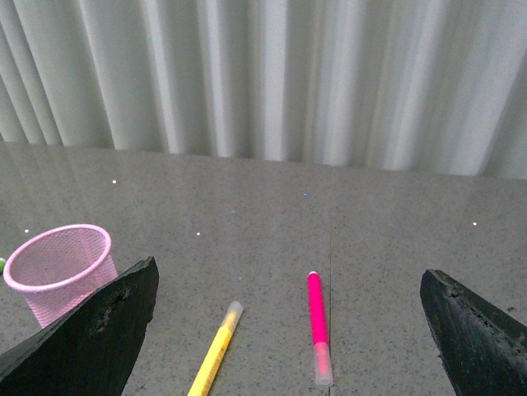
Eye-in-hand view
Which way must you shift to be aligned with the pink pen at pixel (x=321, y=348): left or right?
Answer:
Right, no doubt.
Please give the three-axis offset from the jaws to the yellow marker at pixel (x=209, y=367). (Unit: m)
Answer:
Should be 0.058 metres to the left, 0.209 metres down and 0.106 metres forward.
How far should the end effector advance along its axis to be level with the pink pen at pixel (x=321, y=348)? (Unit: m)
Answer:
Estimated 0.129 metres.
